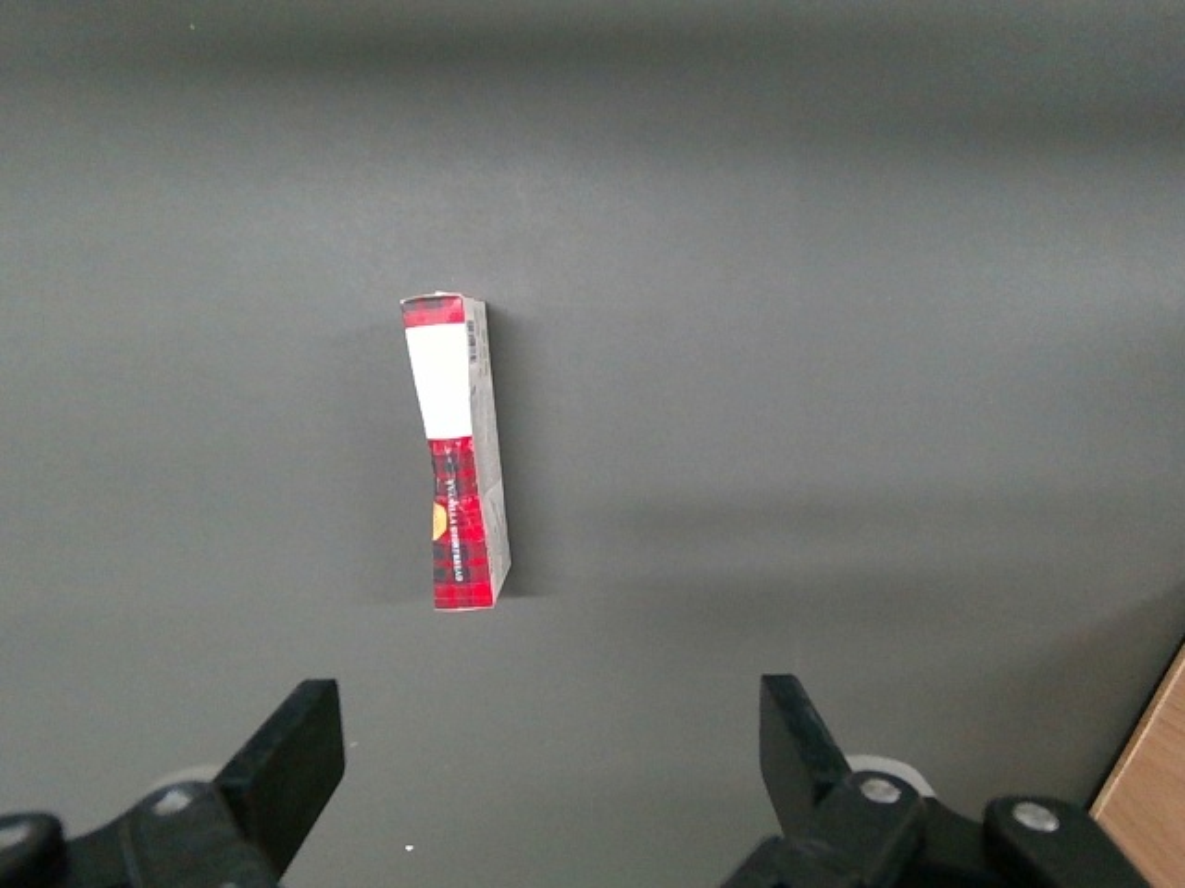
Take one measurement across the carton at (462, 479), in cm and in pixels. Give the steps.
Real size ≈ 21.6 cm
Edge pixels: (441, 292), (477, 610)
Size in the image = √((477 - 441)² + (610 - 292)²) = 320 px
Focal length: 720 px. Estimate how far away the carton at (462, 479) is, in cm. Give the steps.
Distance = focal length × real size / size in the image = 720 × 21.6 / 320 = 48.6 cm
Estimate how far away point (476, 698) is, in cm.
57.6
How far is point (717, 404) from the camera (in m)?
0.527
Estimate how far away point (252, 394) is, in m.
0.524
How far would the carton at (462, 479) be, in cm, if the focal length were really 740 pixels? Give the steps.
Distance = focal length × real size / size in the image = 740 × 21.6 / 320 = 50.0 cm
